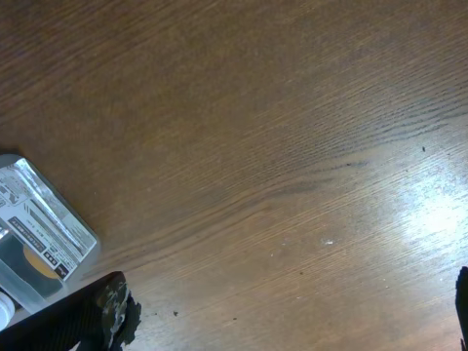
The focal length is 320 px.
Quick one: lateral offset from the jaws to the label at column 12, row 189, in cm? -> left by 19.7
In the direction the fingers point, how far is the label ahead of the jaws, in cm? Digits only. -> 13.0
